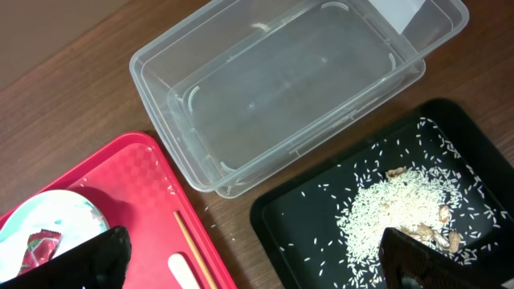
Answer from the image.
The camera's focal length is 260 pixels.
- I'm aiming for the black tray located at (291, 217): left or right from here?
= right
- Report the distance the black tray lies ahead of the fingertips along the gripper's heading. Give it in mm.
= 188
